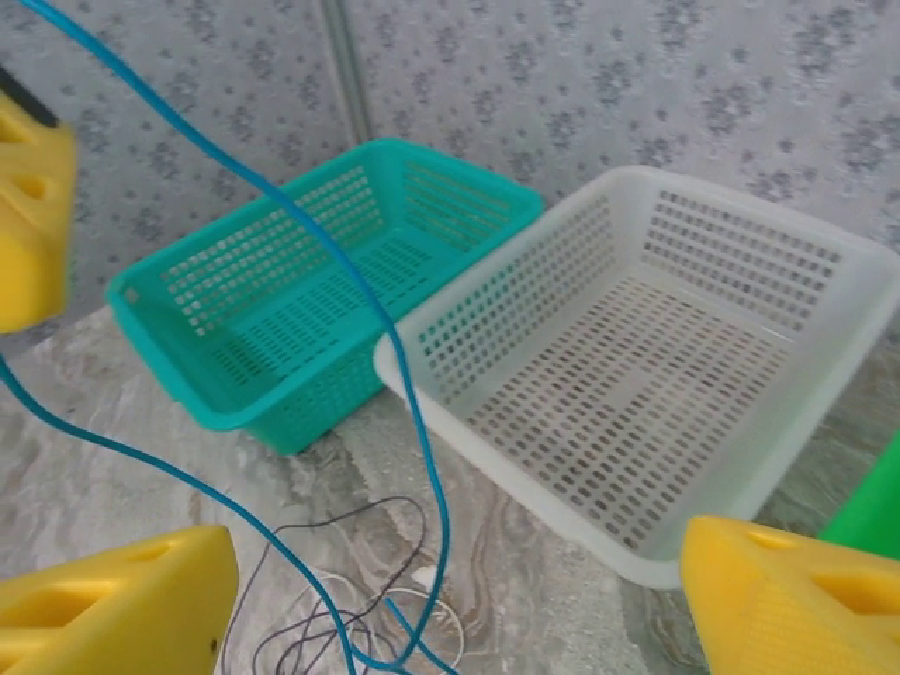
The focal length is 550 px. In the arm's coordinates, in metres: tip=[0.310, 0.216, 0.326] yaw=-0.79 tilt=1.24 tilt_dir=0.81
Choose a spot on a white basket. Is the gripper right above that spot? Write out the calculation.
White basket: at (639, 362)
Spot straight below the gripper: below the picture
Gap right in the picture ≈ 0.143 m
Gap up in the picture ≈ 0.298 m
Picture right, in the arm's axes = (cos(yaw), sin(yaw)) = (cos(-0.79), sin(-0.79)) = (0.704, -0.710)
Picture up, in the arm's axes = (-sin(yaw), cos(yaw)) = (0.710, 0.704)
Move = gap right × picture right + gap up × picture up = 0.143 × (0.704, -0.710) + 0.298 × (0.710, 0.704) = (0.312, 0.108) m
Target = tip + move = (0.310, 0.216) + (0.312, 0.108) = (0.622, 0.324) m
Distance to move = √(0.312² + 0.108²) = 0.330 m
Lined up (within 0.02 m)? 0.330 ≥ 0.02, so no
